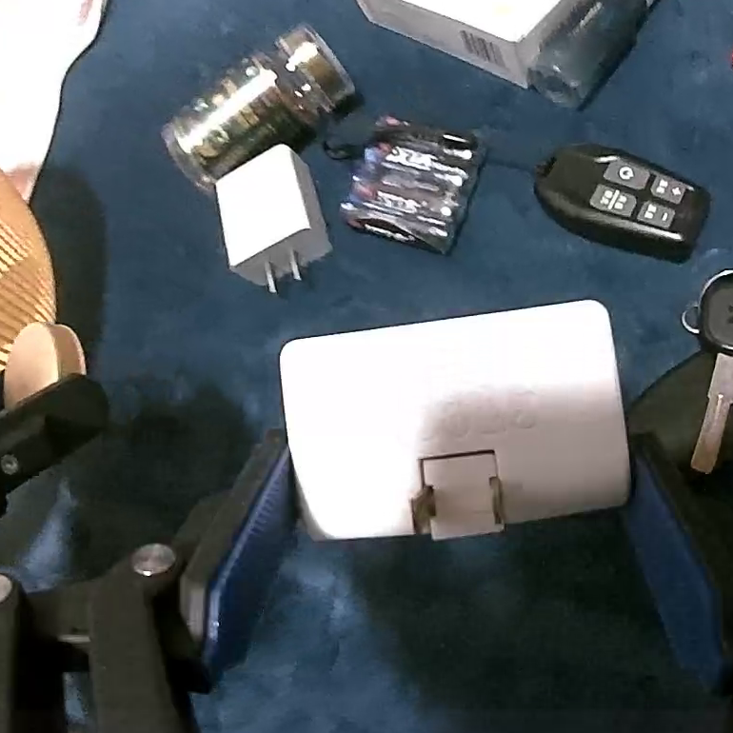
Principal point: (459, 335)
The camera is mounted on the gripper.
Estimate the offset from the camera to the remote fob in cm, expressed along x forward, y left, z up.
(20.1, -5.9, 3.7)

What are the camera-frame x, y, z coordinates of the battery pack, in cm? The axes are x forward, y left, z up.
(23.0, 1.5, 4.7)

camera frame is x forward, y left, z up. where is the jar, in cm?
(23.6, 8.5, 8.7)

